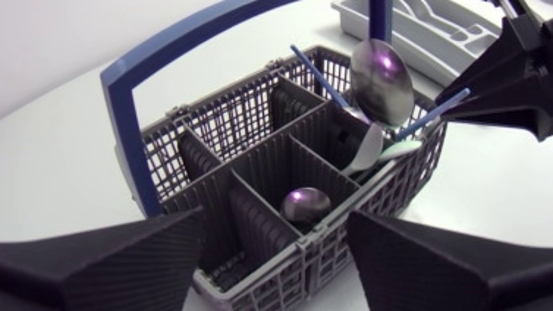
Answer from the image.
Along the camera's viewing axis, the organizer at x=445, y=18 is 637 mm out.
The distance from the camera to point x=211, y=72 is 521 mm.
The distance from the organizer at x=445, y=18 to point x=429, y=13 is 62 mm.
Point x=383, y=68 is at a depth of 156 mm.
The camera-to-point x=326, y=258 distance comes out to 207 mm.
